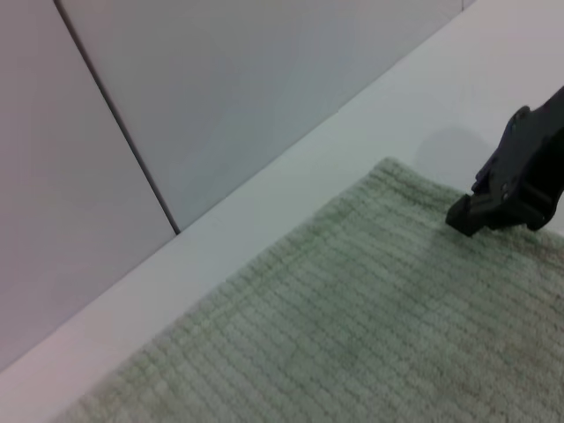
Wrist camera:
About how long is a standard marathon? About 42 kilometres
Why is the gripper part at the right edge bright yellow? It isn't yellow; the gripper part at the right edge is black.
how far away is the point at [374, 168] from the point at [70, 280]
In cm, please. approx. 24.1cm
Depth of the grey panelled wall at [220, 89] from the viewer? In cm, please. approx. 39.9cm
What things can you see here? A ribbed fabric on a white surface, pale grey panels with a dark seam, and a black gripper part at the right edge.
Checking: how far is the towel at [352, 317] from my camera right now? In cm, please. approx. 34.1cm
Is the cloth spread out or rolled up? Spread out
How distant is the towel at [352, 317] from the grey panelled wall at [220, 89]? In cm, please. approx. 19.1cm
